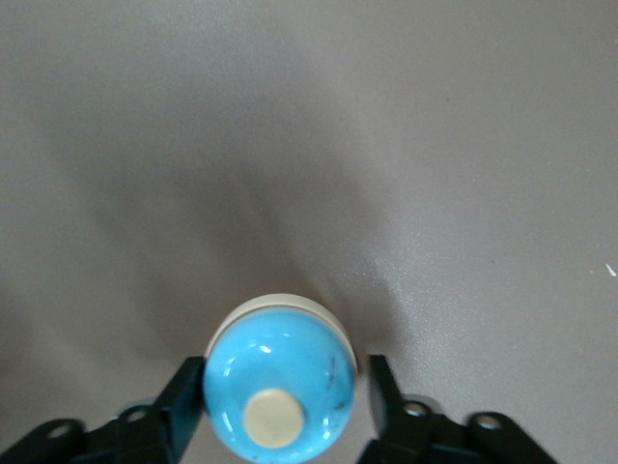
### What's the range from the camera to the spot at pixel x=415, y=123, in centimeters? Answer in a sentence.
Along the camera's viewing axis, the spot at pixel x=415, y=123 is 15.9 cm out.

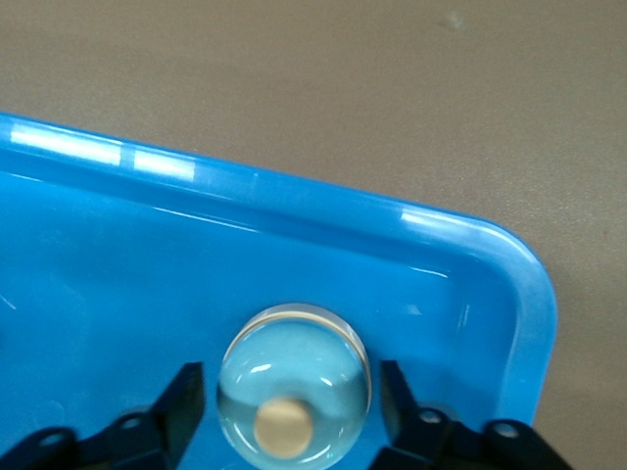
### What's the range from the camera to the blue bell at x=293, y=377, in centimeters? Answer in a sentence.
Along the camera's viewing axis, the blue bell at x=293, y=377 is 13.2 cm out.

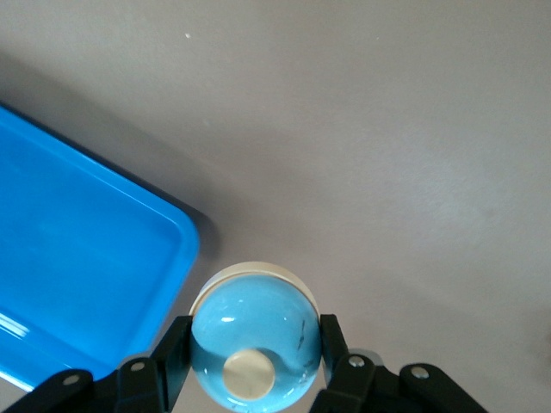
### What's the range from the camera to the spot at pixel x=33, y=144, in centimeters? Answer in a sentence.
Along the camera's viewing axis, the spot at pixel x=33, y=144 is 33.9 cm out.

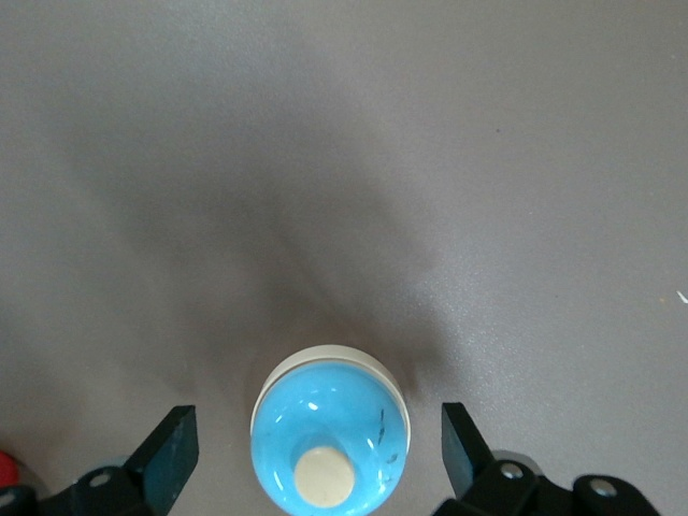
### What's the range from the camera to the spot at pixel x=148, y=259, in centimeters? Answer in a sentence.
Along the camera's viewing axis, the spot at pixel x=148, y=259 is 17.3 cm out.

